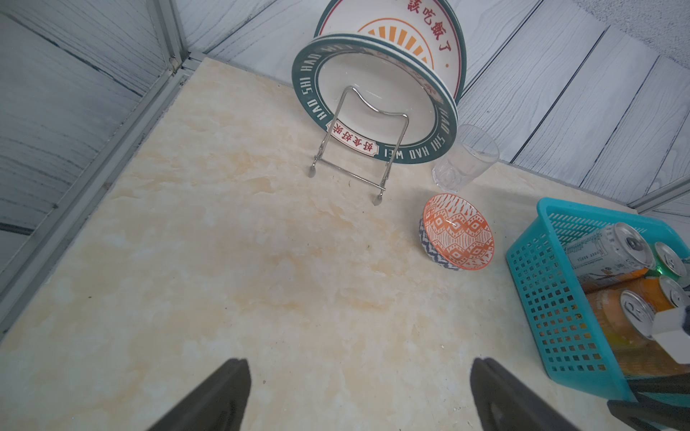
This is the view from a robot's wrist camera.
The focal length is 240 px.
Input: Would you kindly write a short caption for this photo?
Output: Tableware and a basket of drinks on a table
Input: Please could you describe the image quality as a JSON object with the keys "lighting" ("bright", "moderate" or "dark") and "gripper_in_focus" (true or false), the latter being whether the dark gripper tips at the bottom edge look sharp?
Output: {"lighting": "moderate", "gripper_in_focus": false}
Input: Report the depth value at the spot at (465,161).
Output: 38.6 centimetres
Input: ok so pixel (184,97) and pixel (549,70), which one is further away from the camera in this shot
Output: pixel (549,70)
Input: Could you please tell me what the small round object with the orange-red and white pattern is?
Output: A small bowl
